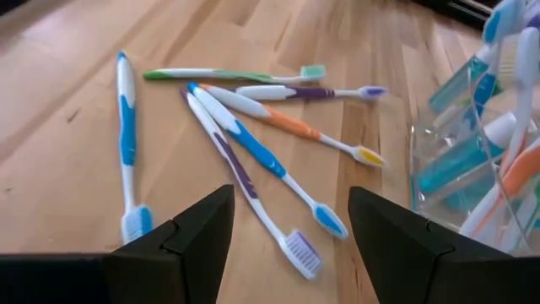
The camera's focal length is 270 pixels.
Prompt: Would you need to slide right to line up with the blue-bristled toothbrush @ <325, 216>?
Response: yes

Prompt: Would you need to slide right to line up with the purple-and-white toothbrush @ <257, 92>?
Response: no

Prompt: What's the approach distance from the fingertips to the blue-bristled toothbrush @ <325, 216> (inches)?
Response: Looks like 3.2 in.

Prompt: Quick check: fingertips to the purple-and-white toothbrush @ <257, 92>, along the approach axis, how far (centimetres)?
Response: Looks like 17.1 cm.

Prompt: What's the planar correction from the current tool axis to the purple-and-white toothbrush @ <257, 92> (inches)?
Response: Go 1.0 in to the left and 0.8 in up.

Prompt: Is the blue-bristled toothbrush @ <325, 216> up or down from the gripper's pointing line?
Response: In the gripper's own frame, pointing straight at the blue-bristled toothbrush @ <325, 216> requires the gripper to move down.

